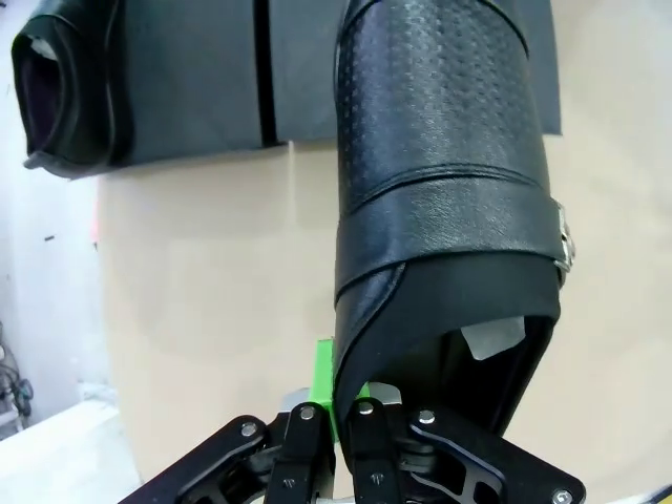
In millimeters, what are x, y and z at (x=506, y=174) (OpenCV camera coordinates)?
(46, -23, 96)

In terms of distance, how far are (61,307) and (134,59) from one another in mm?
1744

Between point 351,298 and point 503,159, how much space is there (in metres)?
0.058

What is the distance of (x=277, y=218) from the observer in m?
0.341

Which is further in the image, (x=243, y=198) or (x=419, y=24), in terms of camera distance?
(x=243, y=198)

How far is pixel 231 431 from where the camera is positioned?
0.312 ft

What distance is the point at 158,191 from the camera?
1.187ft

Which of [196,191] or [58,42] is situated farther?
[196,191]

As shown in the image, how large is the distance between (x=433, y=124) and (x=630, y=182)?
12.33 inches

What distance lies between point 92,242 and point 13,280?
30.50 inches

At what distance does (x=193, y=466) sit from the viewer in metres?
0.081

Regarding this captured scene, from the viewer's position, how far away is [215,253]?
35.3cm

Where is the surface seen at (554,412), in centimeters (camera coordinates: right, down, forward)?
(20.8, 14.8, 30.5)

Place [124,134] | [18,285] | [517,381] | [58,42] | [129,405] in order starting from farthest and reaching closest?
1. [18,285]
2. [129,405]
3. [124,134]
4. [58,42]
5. [517,381]

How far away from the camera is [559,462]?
1.002 ft

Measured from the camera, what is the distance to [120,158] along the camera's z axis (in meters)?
0.289

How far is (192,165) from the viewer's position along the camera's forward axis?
1.160ft

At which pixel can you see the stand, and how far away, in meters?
(201, 85), 0.270 meters
